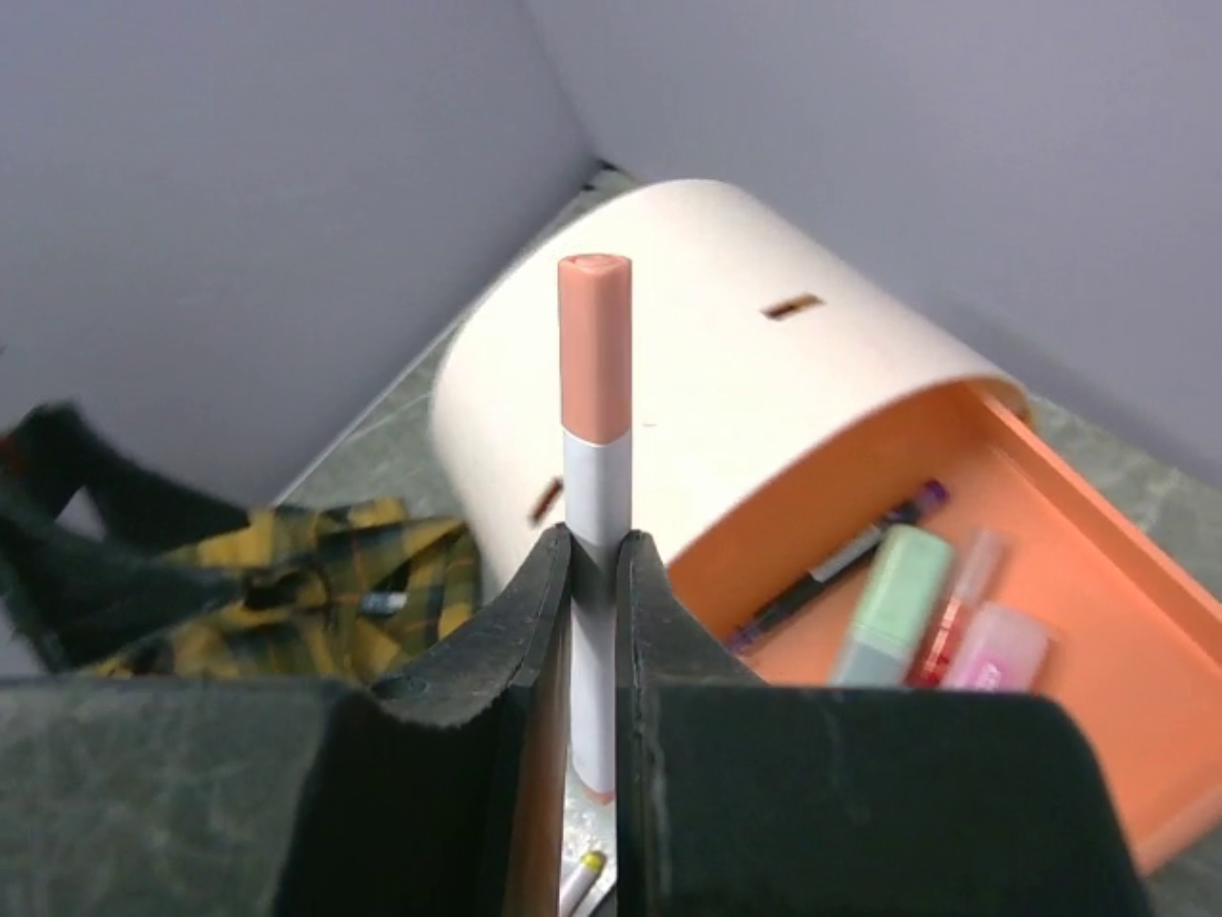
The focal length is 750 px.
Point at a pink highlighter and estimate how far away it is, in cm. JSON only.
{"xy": [1003, 648], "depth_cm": 24.8}
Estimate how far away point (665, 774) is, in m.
0.031
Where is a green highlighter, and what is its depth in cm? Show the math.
Location: (913, 558)
Edges: (859, 599), (926, 626)
Size in the image = √((926 - 859)² + (626 - 599)²) = 72 px
True size ≈ 2.4 cm
Distance from the camera = focal length × true size / size in the image = 750 × 2.4 / 72 = 25.0 cm
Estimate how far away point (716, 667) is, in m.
0.081
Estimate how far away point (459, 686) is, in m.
0.075
